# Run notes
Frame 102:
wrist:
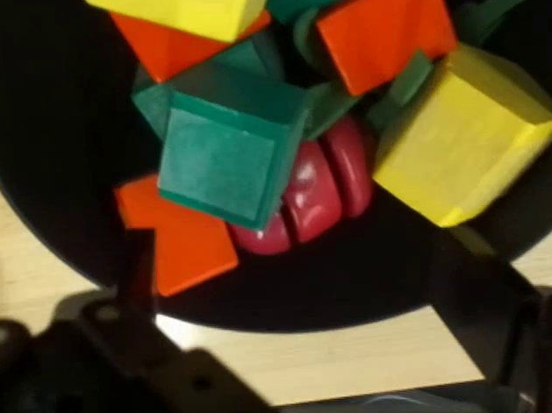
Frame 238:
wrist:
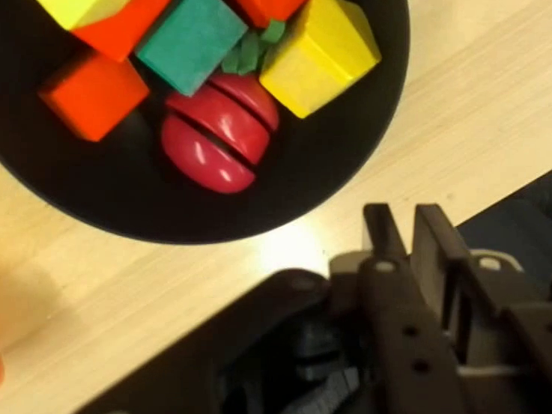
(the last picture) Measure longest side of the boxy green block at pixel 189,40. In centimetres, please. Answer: 3.8
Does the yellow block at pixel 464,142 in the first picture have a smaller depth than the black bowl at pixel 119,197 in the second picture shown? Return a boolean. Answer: true
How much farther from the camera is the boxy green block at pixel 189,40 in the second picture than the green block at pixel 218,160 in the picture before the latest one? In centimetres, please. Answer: 4.9
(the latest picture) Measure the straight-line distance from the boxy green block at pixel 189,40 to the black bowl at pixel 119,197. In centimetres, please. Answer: 7.3
